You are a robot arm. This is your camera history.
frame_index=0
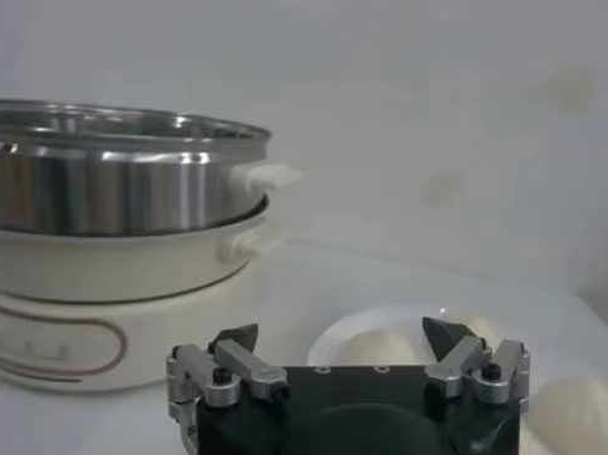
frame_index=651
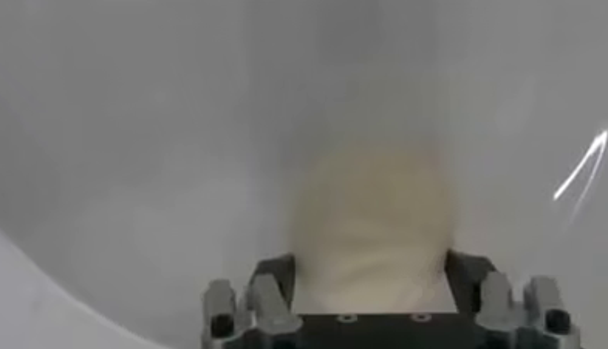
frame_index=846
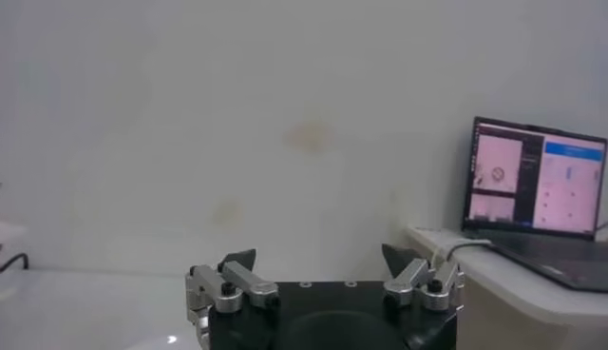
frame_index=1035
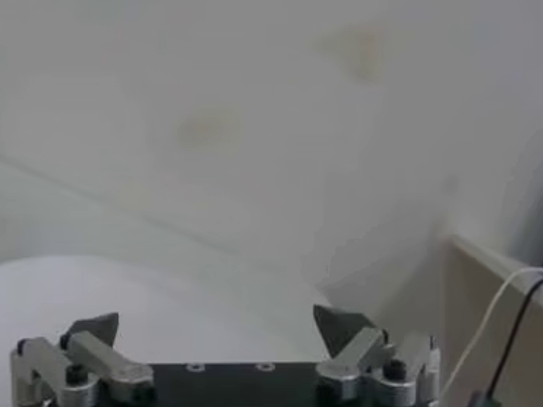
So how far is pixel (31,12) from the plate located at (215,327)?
about 454 mm
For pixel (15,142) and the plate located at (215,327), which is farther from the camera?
pixel (15,142)
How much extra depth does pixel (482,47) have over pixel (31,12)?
about 116 mm
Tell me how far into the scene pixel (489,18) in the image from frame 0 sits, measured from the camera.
about 606 mm
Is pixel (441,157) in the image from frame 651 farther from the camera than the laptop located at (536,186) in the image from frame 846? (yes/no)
no
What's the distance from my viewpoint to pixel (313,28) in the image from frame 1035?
about 640 mm
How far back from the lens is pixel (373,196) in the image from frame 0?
about 711 mm
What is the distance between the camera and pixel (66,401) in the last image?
about 132 mm
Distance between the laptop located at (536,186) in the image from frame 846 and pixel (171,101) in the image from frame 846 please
about 823 mm
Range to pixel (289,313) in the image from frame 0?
about 540 mm
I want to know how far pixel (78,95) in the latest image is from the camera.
about 604 mm
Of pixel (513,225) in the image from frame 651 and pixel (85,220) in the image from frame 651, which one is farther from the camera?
pixel (513,225) in the image from frame 651
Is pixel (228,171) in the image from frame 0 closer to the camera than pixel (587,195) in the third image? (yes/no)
yes
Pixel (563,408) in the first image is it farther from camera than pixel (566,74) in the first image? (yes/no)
no
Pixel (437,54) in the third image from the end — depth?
about 243 mm
